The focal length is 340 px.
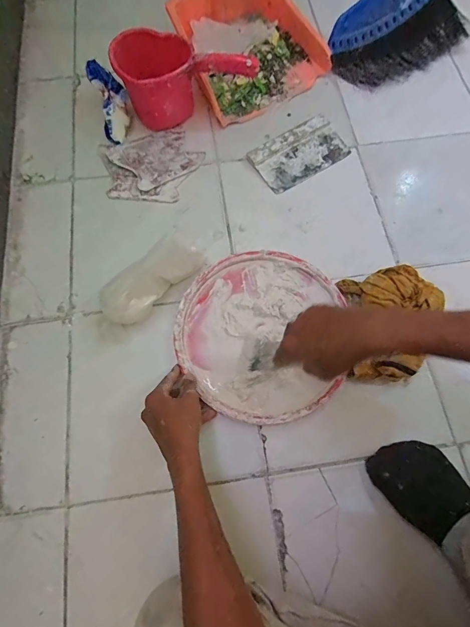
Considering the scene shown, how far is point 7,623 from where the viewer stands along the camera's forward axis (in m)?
0.441

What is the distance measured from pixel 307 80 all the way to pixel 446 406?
73.5 cm

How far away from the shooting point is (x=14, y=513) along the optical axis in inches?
19.33

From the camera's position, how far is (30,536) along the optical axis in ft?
1.577

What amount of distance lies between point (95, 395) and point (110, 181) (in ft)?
1.386

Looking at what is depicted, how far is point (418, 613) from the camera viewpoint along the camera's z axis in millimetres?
436

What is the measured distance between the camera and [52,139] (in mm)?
713

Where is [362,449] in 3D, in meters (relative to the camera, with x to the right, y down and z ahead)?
(0.196, 0.209, 0.517)

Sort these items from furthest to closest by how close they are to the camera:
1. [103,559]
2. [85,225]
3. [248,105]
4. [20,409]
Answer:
[248,105] > [85,225] > [20,409] > [103,559]

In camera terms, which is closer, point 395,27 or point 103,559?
point 103,559

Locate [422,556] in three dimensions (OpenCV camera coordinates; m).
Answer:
(0.256, 0.332, 0.461)

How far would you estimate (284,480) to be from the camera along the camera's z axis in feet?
1.657

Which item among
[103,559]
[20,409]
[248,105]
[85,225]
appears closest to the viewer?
[103,559]

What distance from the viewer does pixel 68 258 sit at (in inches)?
24.73

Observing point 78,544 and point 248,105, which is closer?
point 78,544

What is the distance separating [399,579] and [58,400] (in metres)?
0.559

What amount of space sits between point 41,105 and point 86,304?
499mm

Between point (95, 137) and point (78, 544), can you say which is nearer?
point (78, 544)

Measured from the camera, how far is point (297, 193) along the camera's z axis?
0.663 m

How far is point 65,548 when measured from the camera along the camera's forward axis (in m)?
0.479

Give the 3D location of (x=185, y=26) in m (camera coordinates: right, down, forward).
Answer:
(-0.112, -0.649, 0.761)

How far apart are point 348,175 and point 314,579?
69.0 centimetres

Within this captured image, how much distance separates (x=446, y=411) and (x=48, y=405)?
0.638m
